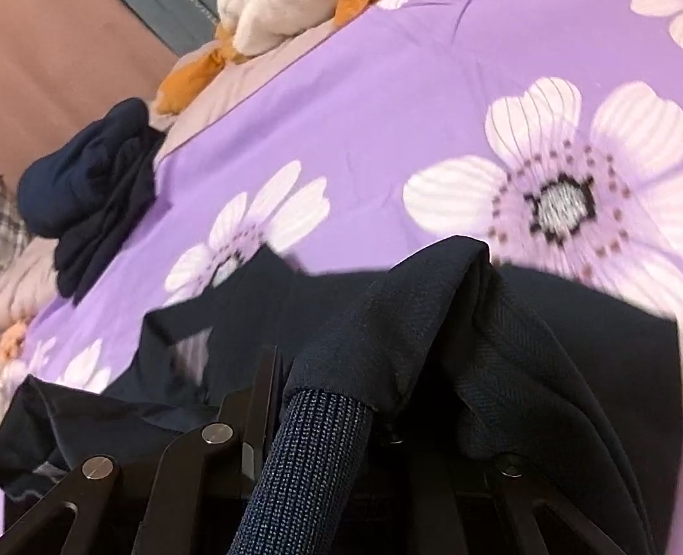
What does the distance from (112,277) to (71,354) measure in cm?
14.4

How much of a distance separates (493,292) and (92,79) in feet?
4.810

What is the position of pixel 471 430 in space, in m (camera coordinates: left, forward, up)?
(-0.030, 0.082, -0.035)

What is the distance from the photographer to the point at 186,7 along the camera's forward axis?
0.925 m

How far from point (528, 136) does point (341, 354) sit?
239 millimetres

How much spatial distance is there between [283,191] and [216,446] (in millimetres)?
342

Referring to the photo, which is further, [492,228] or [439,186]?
[439,186]

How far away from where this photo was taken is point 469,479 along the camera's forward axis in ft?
0.239

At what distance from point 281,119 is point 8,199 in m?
1.244

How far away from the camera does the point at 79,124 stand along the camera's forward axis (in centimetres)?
114.9

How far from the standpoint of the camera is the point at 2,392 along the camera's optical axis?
1.794ft

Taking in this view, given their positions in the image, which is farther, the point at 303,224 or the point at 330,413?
the point at 303,224

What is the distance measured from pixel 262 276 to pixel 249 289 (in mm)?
14

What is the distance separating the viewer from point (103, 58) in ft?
3.247

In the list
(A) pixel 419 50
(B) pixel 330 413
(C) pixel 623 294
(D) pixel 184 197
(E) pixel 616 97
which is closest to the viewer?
(B) pixel 330 413

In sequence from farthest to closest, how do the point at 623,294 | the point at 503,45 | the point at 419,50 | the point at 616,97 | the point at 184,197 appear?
the point at 184,197 > the point at 419,50 > the point at 503,45 > the point at 616,97 > the point at 623,294

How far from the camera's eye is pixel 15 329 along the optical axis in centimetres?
74.8

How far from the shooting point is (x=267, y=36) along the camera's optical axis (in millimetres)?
547

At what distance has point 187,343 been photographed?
310mm

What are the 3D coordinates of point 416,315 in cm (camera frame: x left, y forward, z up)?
(-1.6, 8.2, -0.8)

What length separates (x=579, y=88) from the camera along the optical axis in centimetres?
23.3

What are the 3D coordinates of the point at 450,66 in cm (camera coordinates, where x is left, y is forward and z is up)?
(-11.5, 34.6, 20.9)
